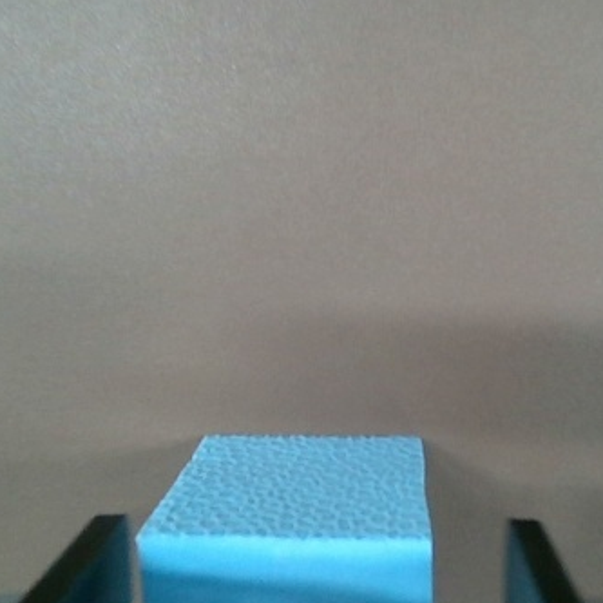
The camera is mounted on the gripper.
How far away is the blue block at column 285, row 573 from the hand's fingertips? 3.0 cm
